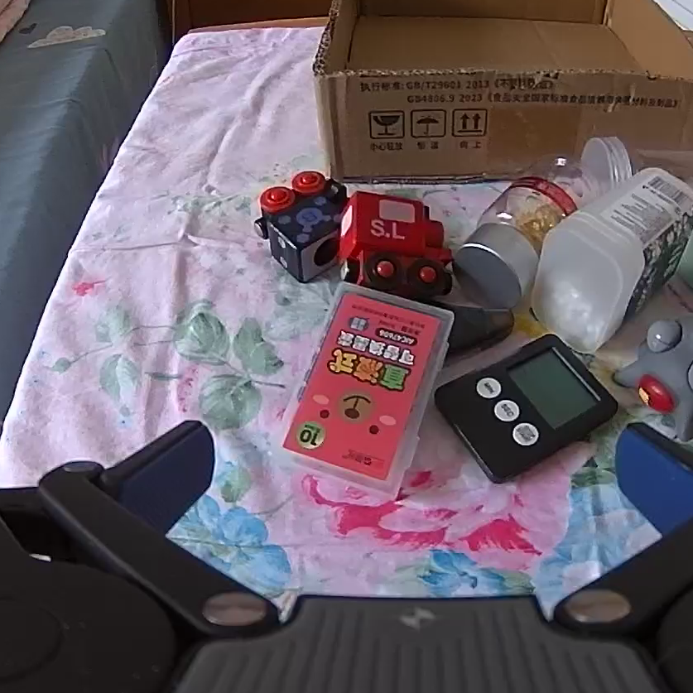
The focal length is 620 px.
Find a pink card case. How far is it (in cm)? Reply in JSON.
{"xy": [370, 397], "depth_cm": 25.1}
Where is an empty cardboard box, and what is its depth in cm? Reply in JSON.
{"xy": [507, 115], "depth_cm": 34.6}
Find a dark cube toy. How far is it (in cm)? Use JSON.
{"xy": [300, 231], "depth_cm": 30.8}
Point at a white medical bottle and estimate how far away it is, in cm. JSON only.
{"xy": [614, 256], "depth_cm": 25.0}
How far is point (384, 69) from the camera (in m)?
0.450
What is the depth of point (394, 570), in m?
0.216
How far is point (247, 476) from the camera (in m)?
0.242
